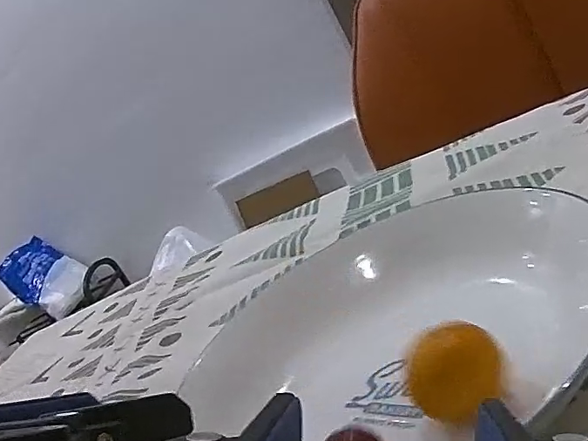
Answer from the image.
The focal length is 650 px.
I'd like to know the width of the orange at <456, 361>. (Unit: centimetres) 3 cm
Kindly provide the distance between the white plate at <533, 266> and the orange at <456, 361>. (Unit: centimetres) 8 cm
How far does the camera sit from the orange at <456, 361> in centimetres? 23 cm
